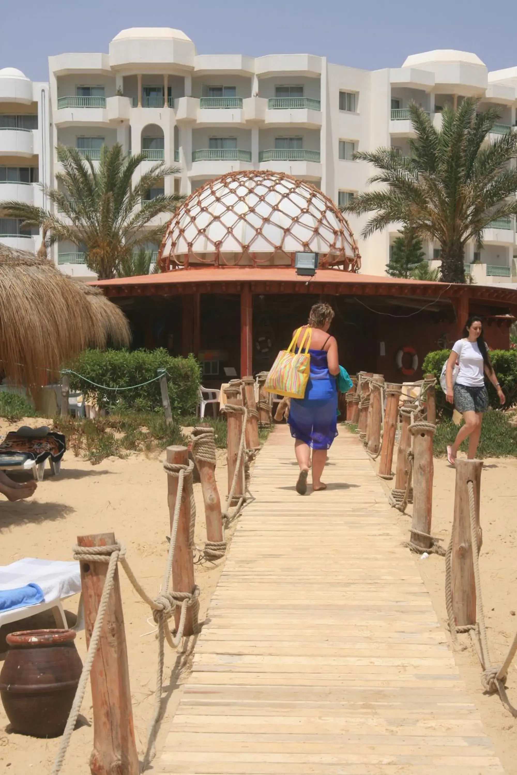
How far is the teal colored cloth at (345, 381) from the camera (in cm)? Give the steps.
Opposite edges: (342, 366), (344, 393)
True size ≈ 25.5 cm
Apparent size = sqrt((344 - 342)^2 + (393 - 366)^2) = 27 px
Focal length ≈ 930 px
Distance from the camera = focal length * true size / apparent size = 930 * 25.5 / 27 = 878.3 cm
